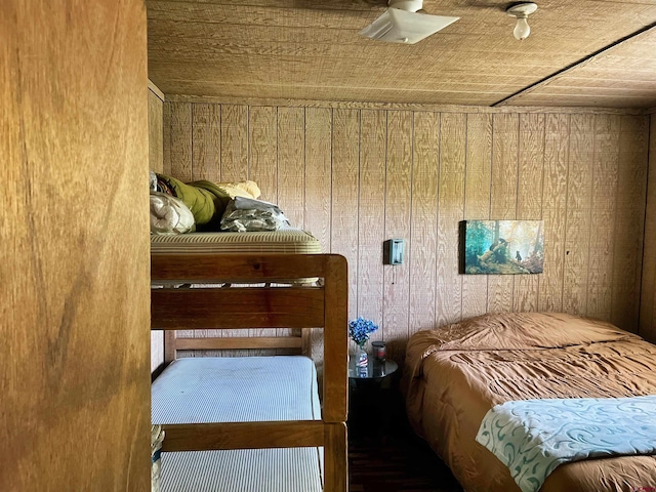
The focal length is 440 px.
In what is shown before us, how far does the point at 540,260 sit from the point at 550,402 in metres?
1.45

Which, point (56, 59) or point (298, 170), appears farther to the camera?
point (298, 170)

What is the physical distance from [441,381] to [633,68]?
2017 millimetres

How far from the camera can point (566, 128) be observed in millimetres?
3242

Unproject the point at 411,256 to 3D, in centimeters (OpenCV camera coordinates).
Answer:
(60, 8, 317)

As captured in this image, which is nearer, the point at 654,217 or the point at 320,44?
the point at 320,44

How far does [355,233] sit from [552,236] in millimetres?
1498

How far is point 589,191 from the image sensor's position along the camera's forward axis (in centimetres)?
329

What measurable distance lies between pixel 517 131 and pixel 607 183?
80 cm

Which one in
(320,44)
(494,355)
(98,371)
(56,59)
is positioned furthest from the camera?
(494,355)

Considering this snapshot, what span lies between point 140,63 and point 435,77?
221 centimetres

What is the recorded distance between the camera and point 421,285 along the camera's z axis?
3189 millimetres

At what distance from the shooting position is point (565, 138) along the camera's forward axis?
3.24m

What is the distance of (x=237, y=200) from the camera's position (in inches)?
70.8

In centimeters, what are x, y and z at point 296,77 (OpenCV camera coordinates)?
(-18, -96, 251)

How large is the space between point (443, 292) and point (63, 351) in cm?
303

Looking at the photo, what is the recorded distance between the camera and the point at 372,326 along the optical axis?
297 cm

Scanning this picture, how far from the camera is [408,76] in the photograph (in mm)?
2486

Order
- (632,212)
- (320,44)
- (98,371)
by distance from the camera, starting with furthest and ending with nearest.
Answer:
(632,212) > (320,44) > (98,371)

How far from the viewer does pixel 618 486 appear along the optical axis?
4.81 ft

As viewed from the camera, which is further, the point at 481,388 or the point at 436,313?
the point at 436,313

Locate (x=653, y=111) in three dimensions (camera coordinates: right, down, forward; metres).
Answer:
(2.37, -0.98, 3.20)

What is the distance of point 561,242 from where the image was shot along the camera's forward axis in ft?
10.8
